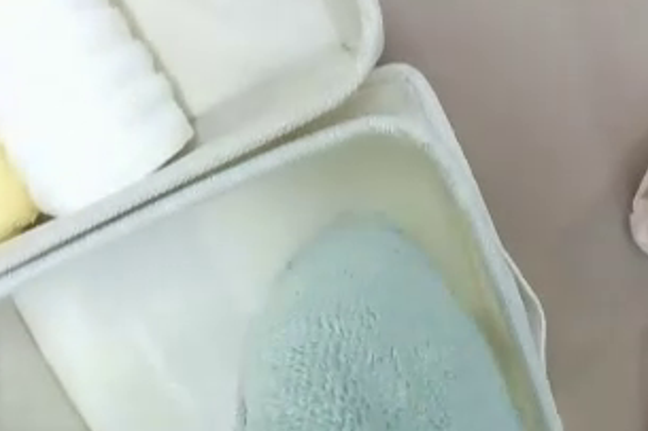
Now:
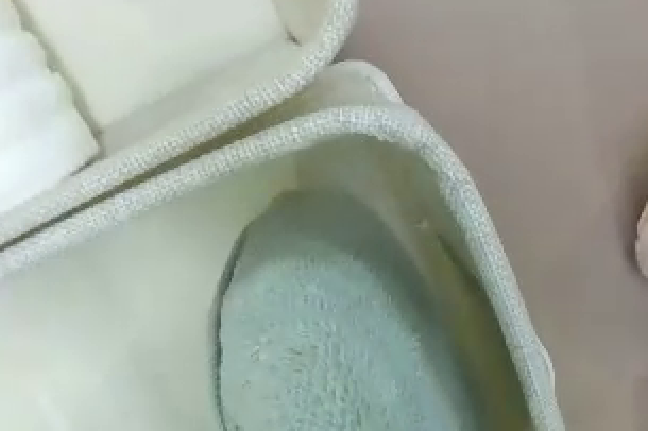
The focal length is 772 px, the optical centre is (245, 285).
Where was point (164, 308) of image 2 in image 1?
[243, 263]
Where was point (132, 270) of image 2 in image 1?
[218, 231]
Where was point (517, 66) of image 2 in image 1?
[531, 70]
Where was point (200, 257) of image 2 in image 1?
[273, 222]
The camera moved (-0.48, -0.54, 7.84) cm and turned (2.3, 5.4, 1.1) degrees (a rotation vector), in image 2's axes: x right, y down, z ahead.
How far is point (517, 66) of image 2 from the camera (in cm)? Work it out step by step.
In image 1: (531, 70)
Lens distortion: too large to triangulate
Depth by eye ≈ 29.7 cm
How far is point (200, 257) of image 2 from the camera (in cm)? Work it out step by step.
In image 1: (273, 222)
Lens distortion: small
With the camera's turn undone = (273, 222) rotated by (-2.3, -5.4, -1.1) degrees = (199, 253)
Shift in y = 253 − 257 = -4 px, too small to triangulate
Depth by eye ≈ 32.8 cm
